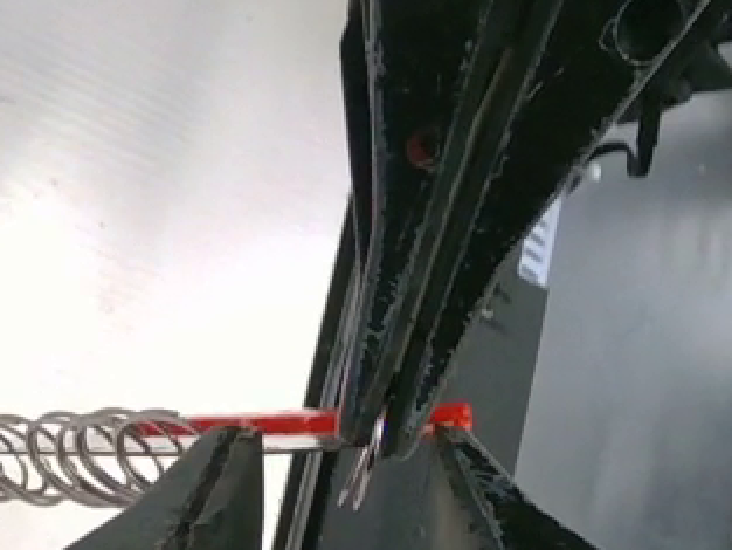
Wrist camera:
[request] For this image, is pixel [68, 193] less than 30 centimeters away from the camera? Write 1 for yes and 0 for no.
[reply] 0
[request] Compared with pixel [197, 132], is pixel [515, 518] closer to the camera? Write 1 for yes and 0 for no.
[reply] 1
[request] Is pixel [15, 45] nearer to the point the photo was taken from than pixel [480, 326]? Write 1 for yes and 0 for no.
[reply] 1
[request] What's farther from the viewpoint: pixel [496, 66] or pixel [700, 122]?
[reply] Pixel [700, 122].
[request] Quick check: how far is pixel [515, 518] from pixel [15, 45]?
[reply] Approximately 32.3 centimeters.
